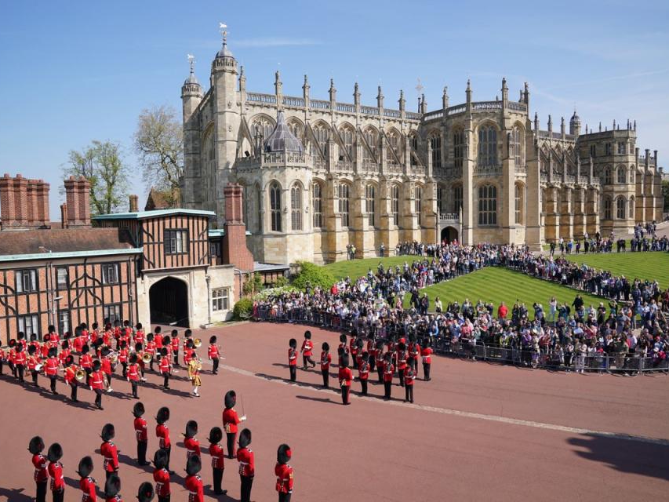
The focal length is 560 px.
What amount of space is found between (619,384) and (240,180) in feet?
100

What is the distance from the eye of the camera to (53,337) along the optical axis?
19.5 m

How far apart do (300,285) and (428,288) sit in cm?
766

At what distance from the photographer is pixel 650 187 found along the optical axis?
69.3 m

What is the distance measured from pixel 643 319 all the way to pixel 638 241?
939 inches

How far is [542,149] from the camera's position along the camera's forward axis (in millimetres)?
64234

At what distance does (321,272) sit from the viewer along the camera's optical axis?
35.0 metres

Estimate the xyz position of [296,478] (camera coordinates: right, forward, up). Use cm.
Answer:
(-77, 1139, -467)

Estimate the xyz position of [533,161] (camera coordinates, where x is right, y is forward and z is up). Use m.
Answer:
(18.97, 53.23, 8.56)

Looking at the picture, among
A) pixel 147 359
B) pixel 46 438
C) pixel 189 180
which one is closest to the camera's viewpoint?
pixel 46 438

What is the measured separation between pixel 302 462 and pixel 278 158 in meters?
30.5

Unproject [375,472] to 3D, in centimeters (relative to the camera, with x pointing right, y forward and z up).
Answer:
(85, 1158, -461)

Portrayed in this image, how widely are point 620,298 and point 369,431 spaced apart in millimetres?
21069

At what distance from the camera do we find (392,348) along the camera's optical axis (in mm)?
18090

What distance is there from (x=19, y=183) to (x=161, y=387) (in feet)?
51.1

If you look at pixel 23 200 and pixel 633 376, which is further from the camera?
pixel 23 200

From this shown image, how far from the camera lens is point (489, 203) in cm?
5311

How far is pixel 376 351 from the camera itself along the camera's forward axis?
1838 cm

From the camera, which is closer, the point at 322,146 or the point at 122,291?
the point at 122,291

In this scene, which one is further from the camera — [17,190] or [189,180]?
[189,180]

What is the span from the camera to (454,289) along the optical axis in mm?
32316

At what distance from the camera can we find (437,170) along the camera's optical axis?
5464 cm

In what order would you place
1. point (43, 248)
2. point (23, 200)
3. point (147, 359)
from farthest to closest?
point (23, 200) > point (43, 248) > point (147, 359)
